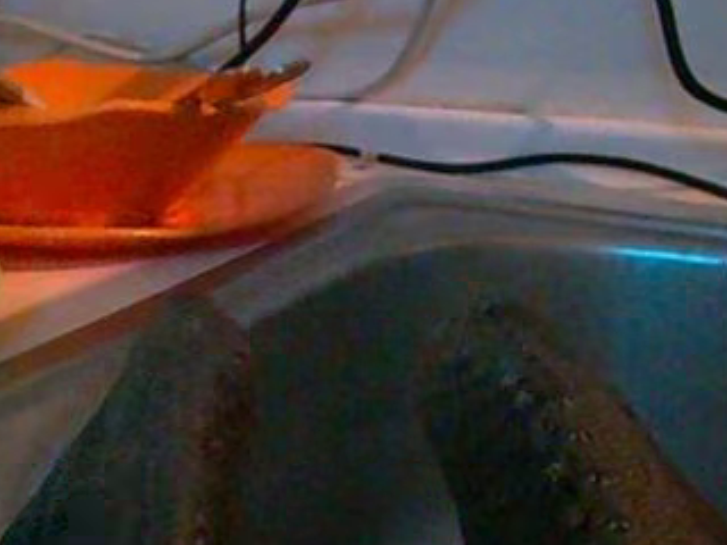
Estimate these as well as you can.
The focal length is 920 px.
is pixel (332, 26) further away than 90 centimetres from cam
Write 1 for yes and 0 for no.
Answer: 0
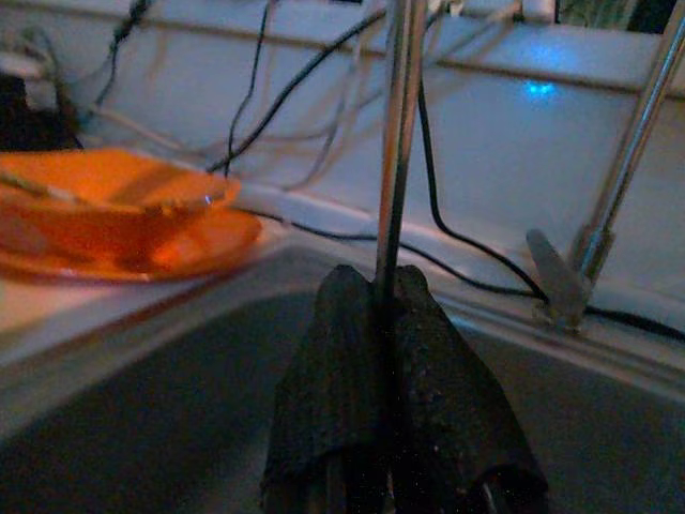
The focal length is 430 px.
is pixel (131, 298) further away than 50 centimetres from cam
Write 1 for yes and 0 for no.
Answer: 0
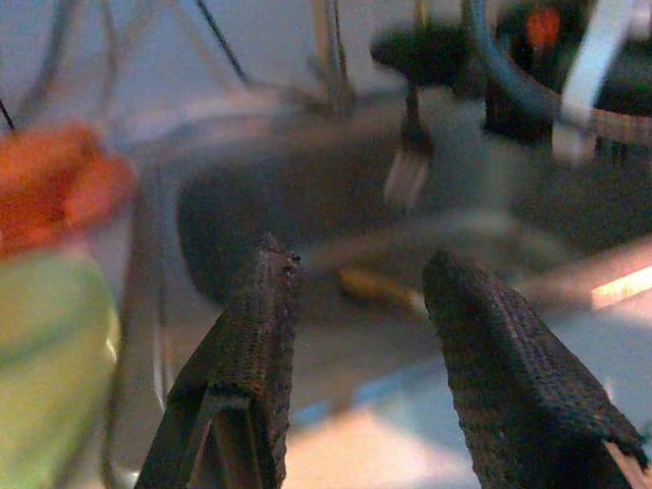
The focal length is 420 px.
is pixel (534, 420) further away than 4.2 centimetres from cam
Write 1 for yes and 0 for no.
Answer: 1
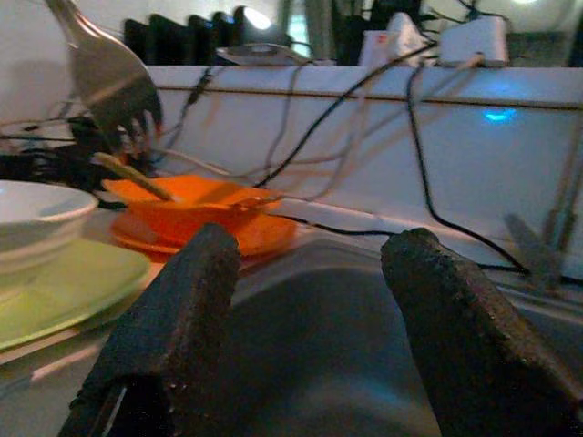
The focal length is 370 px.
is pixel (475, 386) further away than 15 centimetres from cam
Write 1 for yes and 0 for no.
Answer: 0
